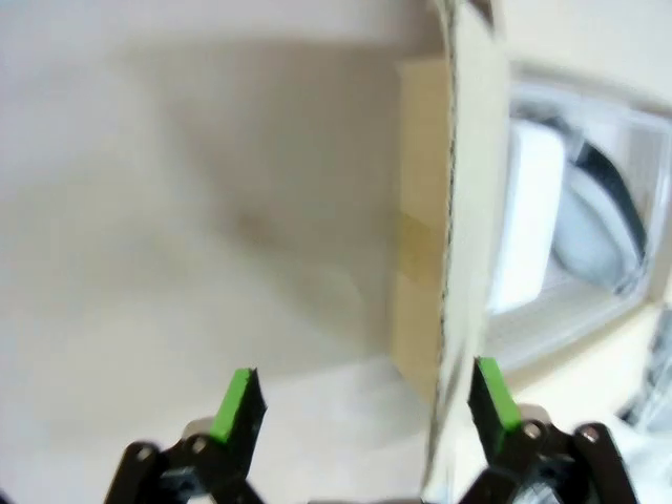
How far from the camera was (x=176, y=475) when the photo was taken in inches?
3.22

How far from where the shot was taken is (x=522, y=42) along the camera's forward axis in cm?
16.4

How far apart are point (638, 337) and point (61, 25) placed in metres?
0.627

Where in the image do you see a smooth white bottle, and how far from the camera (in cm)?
(525,221), 23.8 cm

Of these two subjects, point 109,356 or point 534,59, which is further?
point 109,356

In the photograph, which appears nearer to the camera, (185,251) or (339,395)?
(185,251)

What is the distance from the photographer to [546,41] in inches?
6.66

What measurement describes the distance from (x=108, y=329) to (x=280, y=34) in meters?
0.229

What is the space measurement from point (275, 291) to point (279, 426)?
138 millimetres

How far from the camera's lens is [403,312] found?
305mm

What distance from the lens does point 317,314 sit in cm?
29.2

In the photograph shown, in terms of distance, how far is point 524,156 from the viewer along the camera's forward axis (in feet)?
0.711

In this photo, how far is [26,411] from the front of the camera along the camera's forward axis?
8.68 inches

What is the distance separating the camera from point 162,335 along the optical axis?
0.819ft

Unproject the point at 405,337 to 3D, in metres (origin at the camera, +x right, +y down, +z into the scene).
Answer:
(0.058, 0.066, 0.308)

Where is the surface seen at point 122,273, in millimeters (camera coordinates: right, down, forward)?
(-141, 10, 225)

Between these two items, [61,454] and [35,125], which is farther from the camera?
[61,454]

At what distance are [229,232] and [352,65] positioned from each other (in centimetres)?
13.9
